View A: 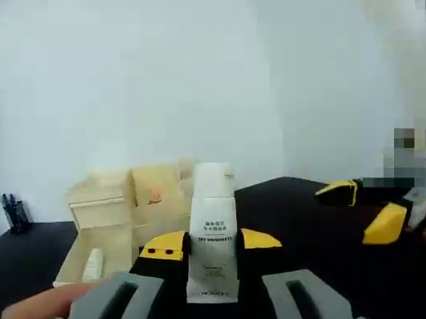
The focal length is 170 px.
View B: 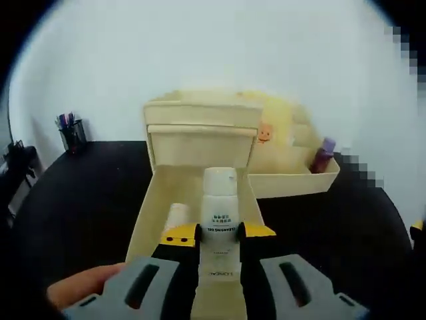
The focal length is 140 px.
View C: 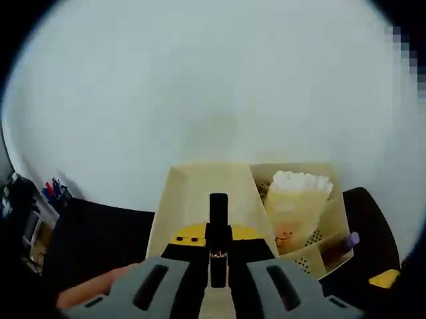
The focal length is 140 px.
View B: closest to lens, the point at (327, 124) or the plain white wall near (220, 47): The plain white wall near (220, 47).
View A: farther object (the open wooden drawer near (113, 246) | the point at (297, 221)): The point at (297, 221).
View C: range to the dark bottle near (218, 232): 10 cm.
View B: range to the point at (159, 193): 17 cm.
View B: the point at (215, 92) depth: 32 cm.
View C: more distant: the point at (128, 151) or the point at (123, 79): The point at (128, 151).
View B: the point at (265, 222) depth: 19 cm.
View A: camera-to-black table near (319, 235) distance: 27 cm.
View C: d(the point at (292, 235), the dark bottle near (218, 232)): 18 cm.
